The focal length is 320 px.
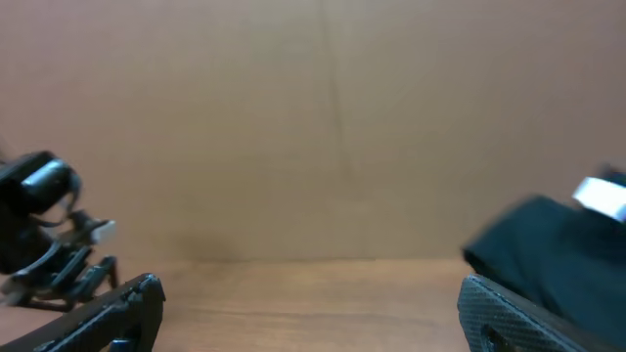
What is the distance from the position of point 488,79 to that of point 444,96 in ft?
0.21

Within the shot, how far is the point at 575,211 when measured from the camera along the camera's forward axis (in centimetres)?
32.1

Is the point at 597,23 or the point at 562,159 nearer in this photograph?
the point at 597,23

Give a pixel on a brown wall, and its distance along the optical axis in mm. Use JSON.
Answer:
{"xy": [313, 116], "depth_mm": 570}

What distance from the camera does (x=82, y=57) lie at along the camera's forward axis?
640 mm

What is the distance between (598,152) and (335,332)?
1.604 feet

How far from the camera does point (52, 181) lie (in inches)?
15.83

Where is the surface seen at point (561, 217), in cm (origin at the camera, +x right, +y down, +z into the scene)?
(27.5, 4.7, 34.3)

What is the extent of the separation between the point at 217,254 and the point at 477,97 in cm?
63.6

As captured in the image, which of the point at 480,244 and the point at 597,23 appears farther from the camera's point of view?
the point at 597,23

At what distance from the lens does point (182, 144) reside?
2.170 feet

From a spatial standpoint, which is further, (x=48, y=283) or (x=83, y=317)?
(x=48, y=283)

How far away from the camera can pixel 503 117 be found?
0.49m

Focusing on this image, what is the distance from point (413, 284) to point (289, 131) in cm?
35.5

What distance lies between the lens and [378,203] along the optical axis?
0.60 meters

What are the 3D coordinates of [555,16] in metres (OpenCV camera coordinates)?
(0.332, -0.215, 0.427)

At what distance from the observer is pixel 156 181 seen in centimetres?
71.9

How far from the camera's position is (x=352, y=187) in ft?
1.98
